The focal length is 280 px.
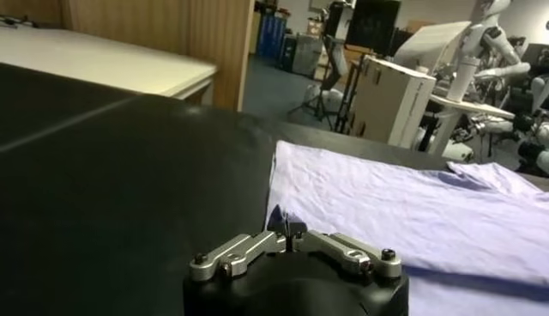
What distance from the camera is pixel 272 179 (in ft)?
1.212

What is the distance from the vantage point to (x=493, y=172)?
54.5 cm

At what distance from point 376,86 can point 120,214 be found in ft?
5.054

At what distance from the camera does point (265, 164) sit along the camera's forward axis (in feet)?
1.342

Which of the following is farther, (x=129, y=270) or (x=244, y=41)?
(x=244, y=41)

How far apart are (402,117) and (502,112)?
0.493m

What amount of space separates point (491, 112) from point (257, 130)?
127.0 centimetres

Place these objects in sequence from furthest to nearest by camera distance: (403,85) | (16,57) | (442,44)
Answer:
(442,44), (403,85), (16,57)

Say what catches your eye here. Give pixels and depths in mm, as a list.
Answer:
- fabric (412,206): 373 mm

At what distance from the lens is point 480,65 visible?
2.526 meters

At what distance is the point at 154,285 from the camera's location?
0.207m

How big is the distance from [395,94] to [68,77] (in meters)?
1.219

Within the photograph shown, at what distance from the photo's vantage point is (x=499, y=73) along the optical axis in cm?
231.5

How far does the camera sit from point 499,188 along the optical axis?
0.481 m

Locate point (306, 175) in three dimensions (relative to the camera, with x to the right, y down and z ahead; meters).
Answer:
(0.044, 0.023, 0.391)

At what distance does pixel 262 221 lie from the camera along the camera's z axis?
296 mm

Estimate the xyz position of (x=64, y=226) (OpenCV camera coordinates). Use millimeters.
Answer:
(-180, 58, 239)

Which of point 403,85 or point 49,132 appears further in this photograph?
point 403,85
